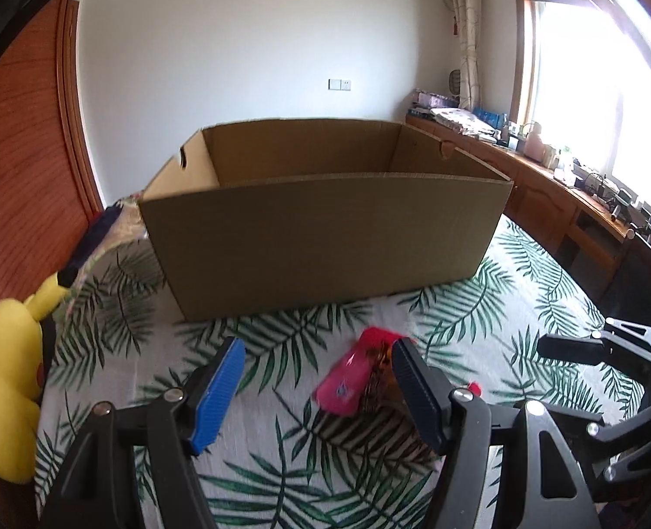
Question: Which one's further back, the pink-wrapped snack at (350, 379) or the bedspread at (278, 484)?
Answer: the pink-wrapped snack

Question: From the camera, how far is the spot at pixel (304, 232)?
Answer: approximately 177 millimeters

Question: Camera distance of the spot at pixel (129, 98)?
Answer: approximately 1183 millimeters

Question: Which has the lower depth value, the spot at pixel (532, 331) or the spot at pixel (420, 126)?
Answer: the spot at pixel (532, 331)

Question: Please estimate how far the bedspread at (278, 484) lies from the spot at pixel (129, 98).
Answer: approximately 2110 millimeters

